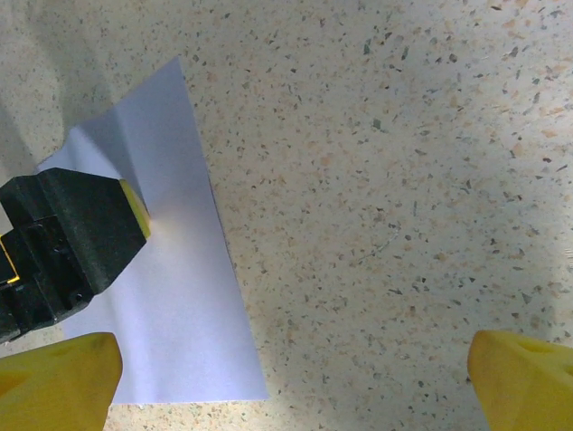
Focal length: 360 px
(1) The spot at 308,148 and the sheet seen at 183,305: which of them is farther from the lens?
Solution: the sheet seen at 183,305
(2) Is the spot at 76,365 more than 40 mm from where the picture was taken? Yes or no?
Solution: yes
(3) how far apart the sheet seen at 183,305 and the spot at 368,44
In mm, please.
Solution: 169 mm
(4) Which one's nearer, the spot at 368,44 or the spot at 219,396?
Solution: the spot at 368,44
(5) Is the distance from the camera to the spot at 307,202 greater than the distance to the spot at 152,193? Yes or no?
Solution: no
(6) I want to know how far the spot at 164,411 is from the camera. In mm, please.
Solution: 224 mm
